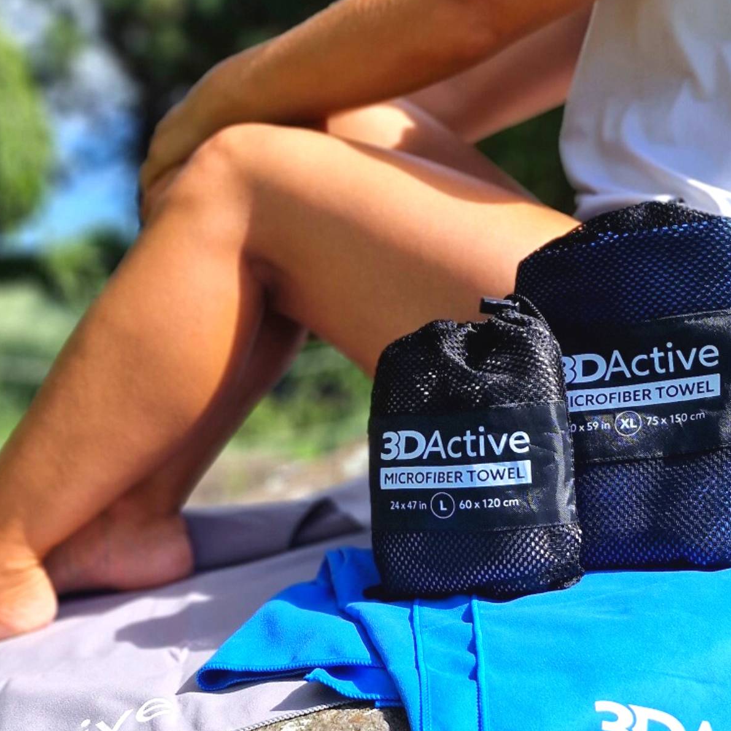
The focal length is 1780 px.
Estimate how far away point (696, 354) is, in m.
1.026
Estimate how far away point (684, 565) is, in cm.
106.0
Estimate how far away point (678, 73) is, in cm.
113.4
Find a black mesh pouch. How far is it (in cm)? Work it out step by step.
Position in the image: (665, 384)
Opposite edges: (642, 205), (688, 566)
Size in pixels = √((688 − 642)² + (566 − 205)²) = 364 px
Real size ≈ 21.2 cm
Distance = focal length × real size / size in pixels = 1780 × 21.2 / 364 = 103.7 cm
